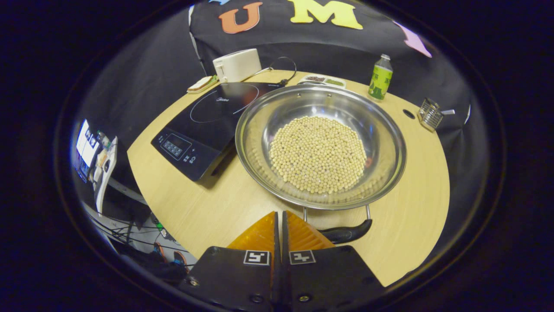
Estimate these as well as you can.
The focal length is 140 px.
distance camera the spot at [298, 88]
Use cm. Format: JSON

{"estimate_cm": 26.4}

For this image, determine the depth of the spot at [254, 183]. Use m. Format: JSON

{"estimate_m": 0.227}

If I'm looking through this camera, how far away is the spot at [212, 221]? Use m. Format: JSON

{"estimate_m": 0.189}

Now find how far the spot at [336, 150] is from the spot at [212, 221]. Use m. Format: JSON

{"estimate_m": 0.258}

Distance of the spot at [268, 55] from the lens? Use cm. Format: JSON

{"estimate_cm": 56.9}

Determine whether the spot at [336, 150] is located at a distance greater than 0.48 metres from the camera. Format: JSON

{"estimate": false}

